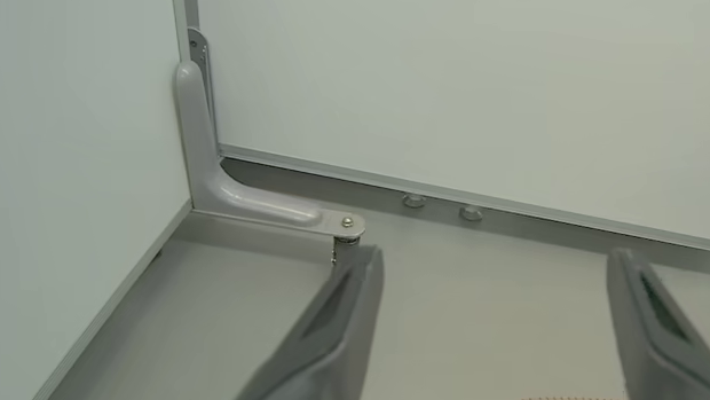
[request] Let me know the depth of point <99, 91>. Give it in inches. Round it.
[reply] 21
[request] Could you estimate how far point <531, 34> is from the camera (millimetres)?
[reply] 654
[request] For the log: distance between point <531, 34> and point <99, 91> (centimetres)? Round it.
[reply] 45
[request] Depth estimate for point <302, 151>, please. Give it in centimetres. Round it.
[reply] 82
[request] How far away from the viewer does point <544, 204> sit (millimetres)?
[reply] 780
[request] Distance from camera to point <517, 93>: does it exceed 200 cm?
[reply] No
